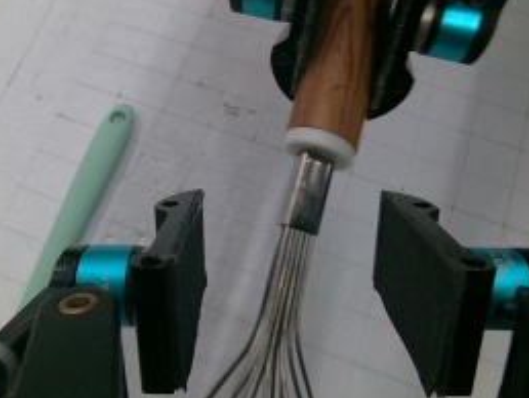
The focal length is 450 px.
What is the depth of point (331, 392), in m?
0.18
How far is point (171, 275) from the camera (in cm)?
7.4
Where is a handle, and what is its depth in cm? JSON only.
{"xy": [331, 101], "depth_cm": 11.3}
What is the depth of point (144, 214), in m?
0.20
